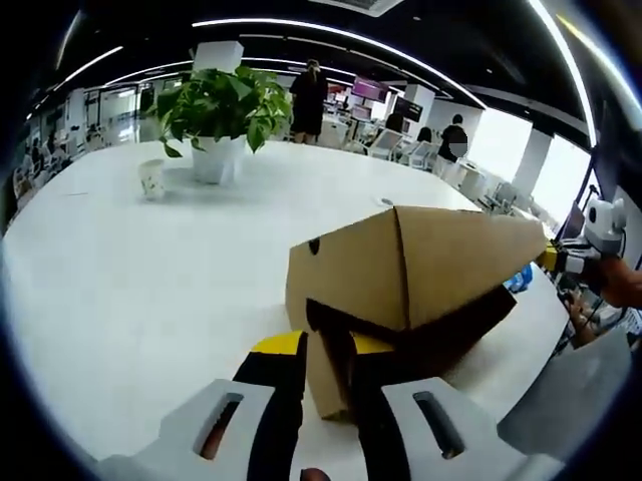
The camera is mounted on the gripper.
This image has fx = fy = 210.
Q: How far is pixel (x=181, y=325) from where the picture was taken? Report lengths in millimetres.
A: About 189 millimetres from the camera.
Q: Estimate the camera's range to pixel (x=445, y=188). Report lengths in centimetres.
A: 100.3 centimetres, roughly.
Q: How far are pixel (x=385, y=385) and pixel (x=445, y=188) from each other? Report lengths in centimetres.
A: Roughly 117.0 centimetres in a straight line.
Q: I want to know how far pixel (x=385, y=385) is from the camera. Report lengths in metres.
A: Depth: 0.061 metres.
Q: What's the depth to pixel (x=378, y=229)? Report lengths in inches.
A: 3.2 inches, roughly.
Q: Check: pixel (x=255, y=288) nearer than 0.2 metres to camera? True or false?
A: False.
